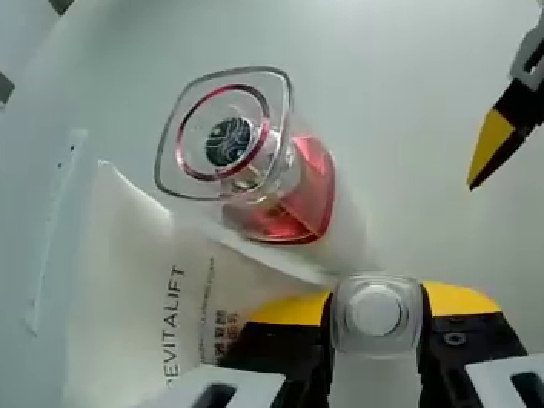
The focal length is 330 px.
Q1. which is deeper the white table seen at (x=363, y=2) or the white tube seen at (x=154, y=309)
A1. The white table.

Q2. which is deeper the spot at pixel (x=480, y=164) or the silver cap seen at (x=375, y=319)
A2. The spot at pixel (x=480, y=164).

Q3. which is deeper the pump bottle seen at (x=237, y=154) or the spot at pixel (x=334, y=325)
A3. The spot at pixel (x=334, y=325).

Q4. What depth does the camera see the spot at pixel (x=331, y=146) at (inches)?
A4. 10.0 in.

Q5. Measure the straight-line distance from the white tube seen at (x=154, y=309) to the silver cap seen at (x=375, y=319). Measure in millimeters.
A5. 63 mm.

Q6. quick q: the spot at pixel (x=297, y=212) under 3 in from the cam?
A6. No.

